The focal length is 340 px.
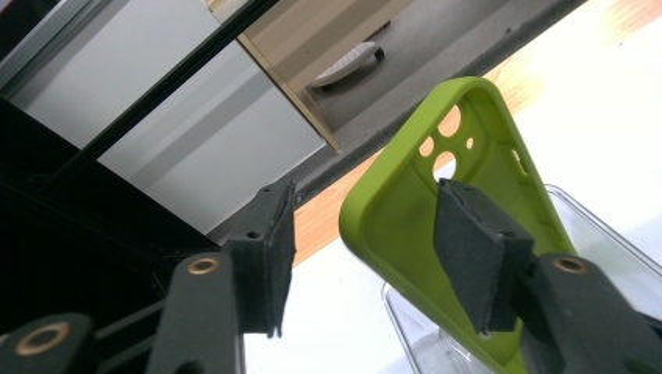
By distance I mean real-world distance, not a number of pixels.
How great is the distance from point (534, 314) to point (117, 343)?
0.079 meters

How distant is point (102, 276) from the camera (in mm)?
1073

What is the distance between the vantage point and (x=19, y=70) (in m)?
1.006

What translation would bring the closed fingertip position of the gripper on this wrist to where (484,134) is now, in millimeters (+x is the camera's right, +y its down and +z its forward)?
(57, -30, 35)

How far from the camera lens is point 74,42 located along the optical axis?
100.5 centimetres

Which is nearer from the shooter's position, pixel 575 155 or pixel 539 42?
pixel 575 155

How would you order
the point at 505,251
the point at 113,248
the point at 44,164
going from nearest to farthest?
the point at 505,251
the point at 44,164
the point at 113,248

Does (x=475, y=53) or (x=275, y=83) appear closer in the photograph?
(x=275, y=83)

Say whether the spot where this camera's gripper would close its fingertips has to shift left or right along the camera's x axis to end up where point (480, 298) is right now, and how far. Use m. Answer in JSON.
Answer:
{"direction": "right", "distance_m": 0.025}

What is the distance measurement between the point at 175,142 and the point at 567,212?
1.294 metres

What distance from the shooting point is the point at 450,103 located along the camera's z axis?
0.110 meters

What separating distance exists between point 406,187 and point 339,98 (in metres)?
1.724

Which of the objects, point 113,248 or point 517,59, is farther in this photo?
point 113,248

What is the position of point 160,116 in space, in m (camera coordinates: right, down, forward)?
(-0.611, -0.251, 1.198)

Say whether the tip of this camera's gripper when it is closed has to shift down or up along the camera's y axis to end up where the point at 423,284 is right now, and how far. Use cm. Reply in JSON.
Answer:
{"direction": "down", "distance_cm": 3.1}

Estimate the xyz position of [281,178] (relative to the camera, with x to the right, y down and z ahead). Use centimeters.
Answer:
(-22.3, -3.6, 150.4)

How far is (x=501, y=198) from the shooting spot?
15.8 cm

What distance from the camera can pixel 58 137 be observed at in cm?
91.8

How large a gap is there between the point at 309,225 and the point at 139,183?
1192 millimetres

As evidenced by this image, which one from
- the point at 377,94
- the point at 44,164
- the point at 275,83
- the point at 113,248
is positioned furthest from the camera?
the point at 377,94

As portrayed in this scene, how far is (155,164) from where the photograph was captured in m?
1.296

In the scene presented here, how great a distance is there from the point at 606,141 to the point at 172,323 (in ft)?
0.937

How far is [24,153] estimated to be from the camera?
0.911 m

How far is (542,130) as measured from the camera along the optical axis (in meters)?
0.266

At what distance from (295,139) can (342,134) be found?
0.267m

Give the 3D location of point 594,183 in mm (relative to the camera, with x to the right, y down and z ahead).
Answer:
(173, -2, 222)

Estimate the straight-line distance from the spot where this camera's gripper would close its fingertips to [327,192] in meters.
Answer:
0.293
